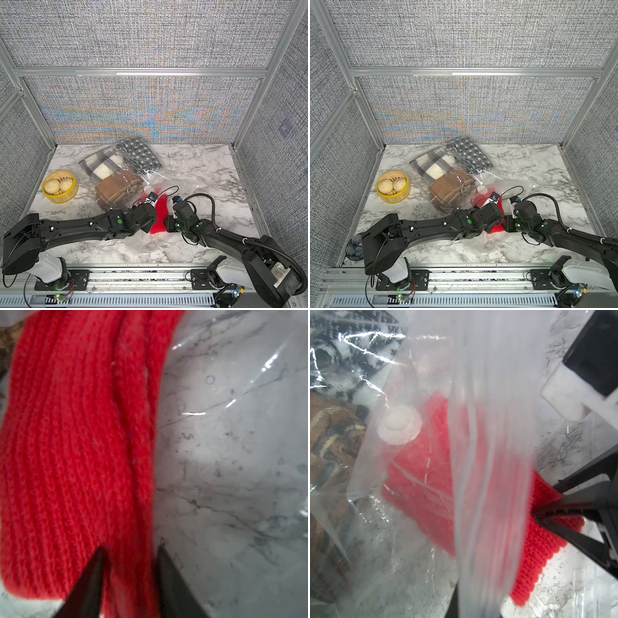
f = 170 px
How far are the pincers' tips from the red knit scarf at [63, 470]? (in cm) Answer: about 6.6 centimeters
